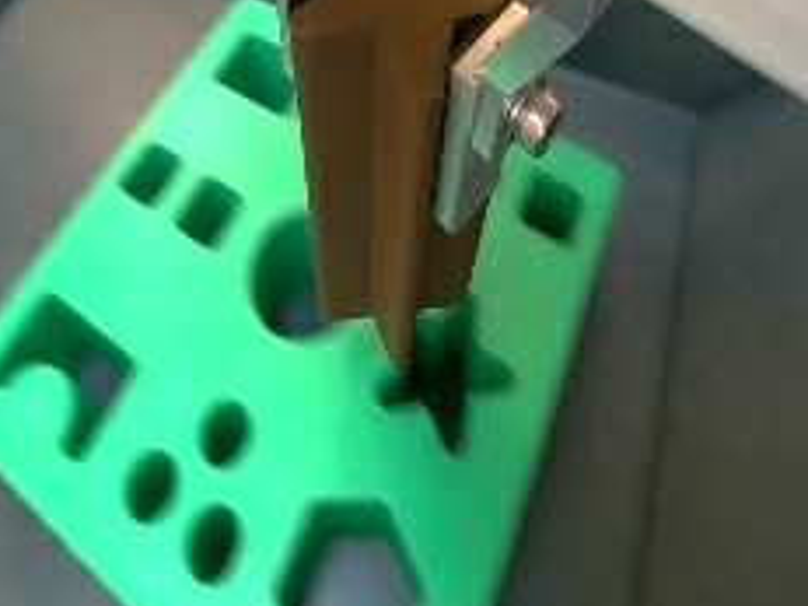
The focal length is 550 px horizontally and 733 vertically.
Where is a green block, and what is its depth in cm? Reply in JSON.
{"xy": [138, 390], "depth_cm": 23.4}
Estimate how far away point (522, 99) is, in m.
0.11
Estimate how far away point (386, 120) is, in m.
0.13
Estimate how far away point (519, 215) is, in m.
0.26
